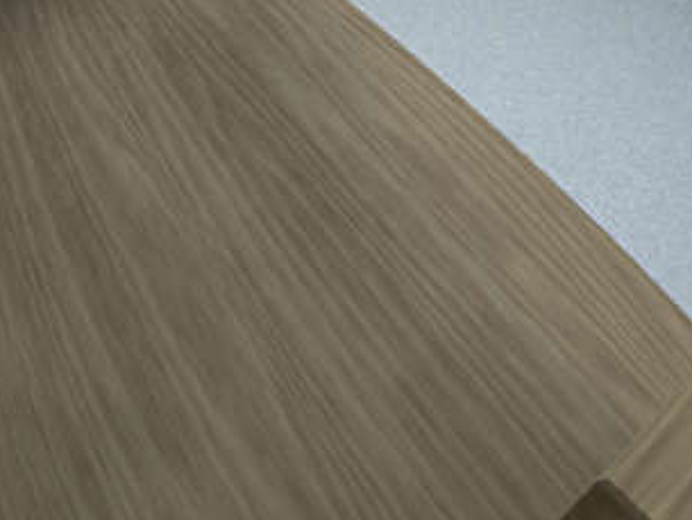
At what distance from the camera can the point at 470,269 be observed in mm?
187

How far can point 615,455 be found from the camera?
154 millimetres

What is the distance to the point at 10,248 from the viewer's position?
0.189 metres

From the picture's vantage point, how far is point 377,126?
0.731 ft

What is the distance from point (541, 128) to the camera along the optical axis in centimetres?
132.4

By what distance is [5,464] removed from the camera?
14.8 cm

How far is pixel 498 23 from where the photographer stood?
5.104ft

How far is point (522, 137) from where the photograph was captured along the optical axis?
1304mm
